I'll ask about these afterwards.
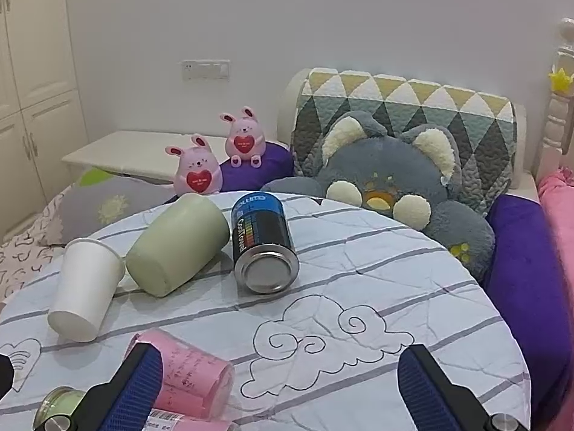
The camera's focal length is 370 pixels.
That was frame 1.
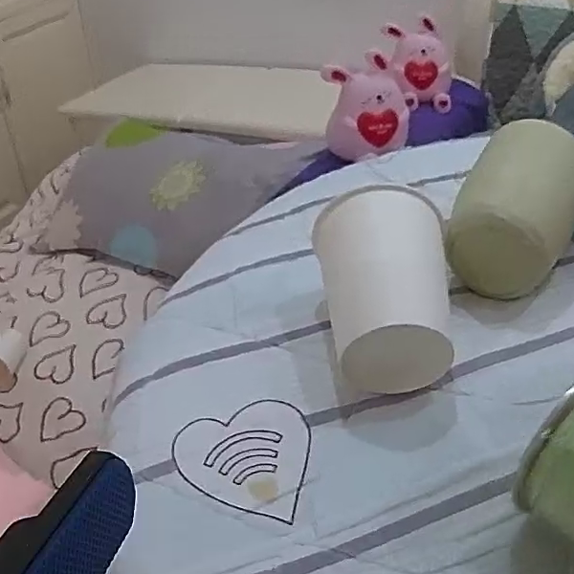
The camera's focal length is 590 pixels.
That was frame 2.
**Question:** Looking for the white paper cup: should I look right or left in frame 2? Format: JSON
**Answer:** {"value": "right"}

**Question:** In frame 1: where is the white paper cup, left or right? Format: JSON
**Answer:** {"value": "left"}

